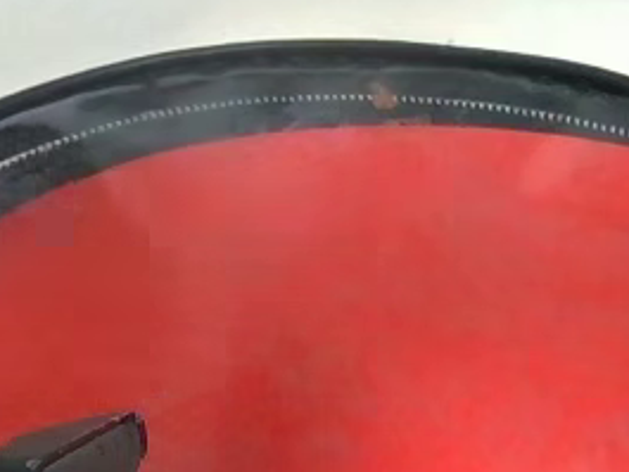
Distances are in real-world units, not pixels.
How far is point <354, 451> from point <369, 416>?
0.2 inches

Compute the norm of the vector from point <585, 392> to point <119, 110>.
3.5 inches

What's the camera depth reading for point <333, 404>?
4.5 inches

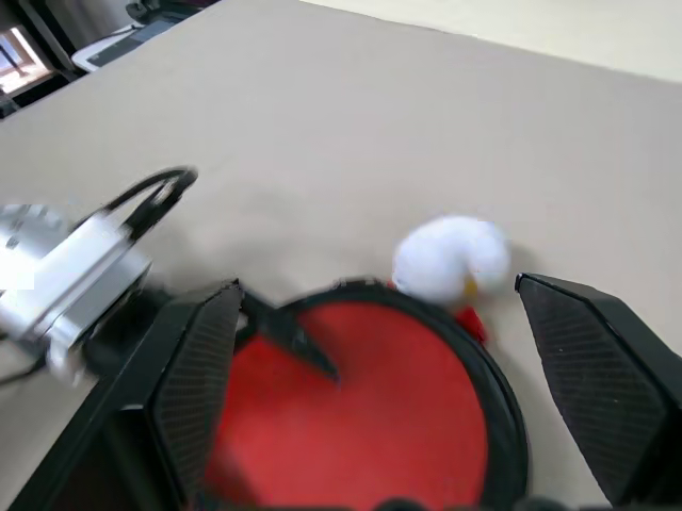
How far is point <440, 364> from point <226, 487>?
5.0 inches

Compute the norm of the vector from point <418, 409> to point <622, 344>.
6.3 inches

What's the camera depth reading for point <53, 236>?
6.7 inches

